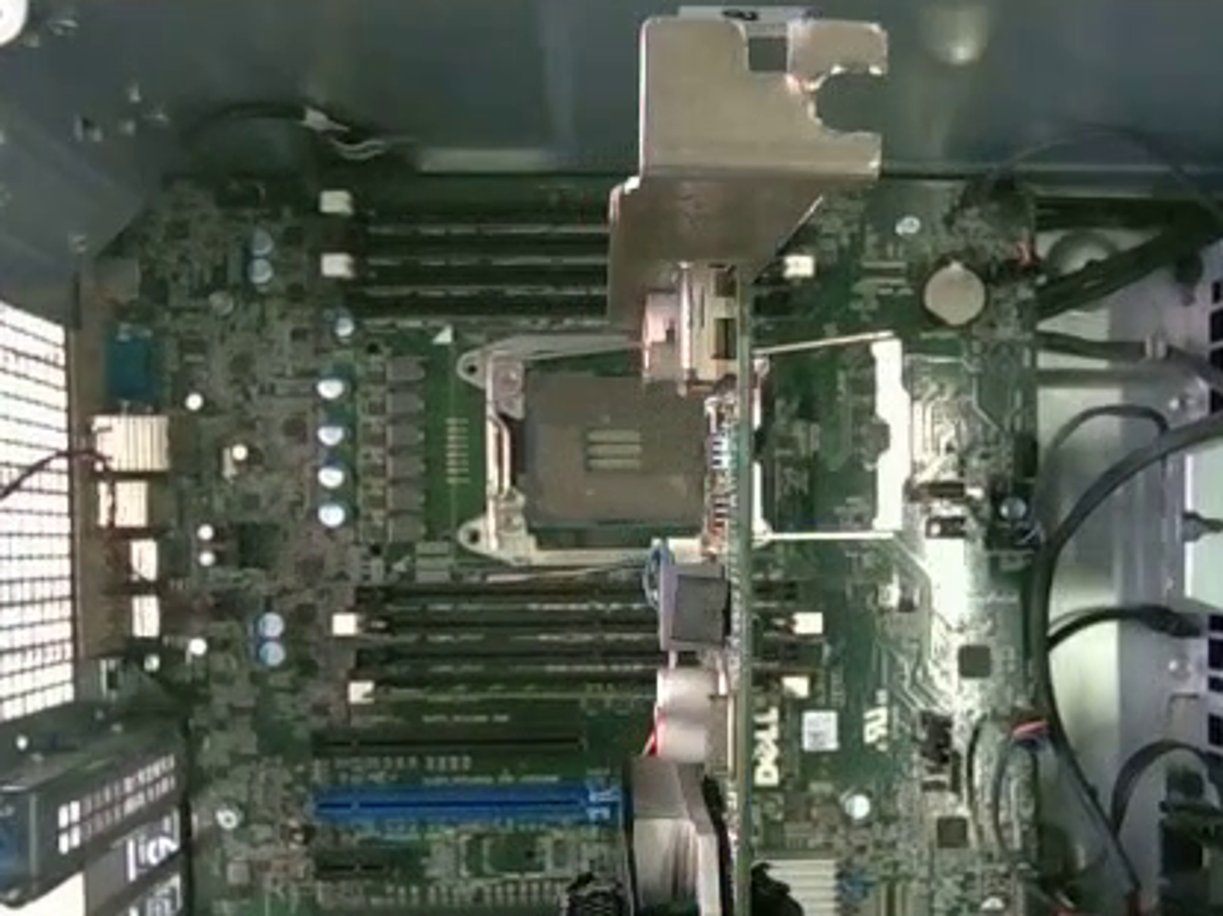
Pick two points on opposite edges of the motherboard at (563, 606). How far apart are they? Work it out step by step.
Actual size ≈ 28.5 cm
Endpoints: (156, 620), (1016, 592)
Size in the image = √((1016 − 156)² + (620 − 592)²) = 860 px
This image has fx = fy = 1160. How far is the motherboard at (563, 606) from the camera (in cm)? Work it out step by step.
Depth = focal length × actual size ÷ size in the image = 1160 × 28.5 ÷ 860 = 38.4 cm
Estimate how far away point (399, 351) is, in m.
0.38
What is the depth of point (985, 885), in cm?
39.3
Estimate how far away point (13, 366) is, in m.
0.31
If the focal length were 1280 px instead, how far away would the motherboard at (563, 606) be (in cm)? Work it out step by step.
Depth = focal length × actual size ÷ size in the image = 1280 × 28.5 ÷ 860 = 42.4 cm
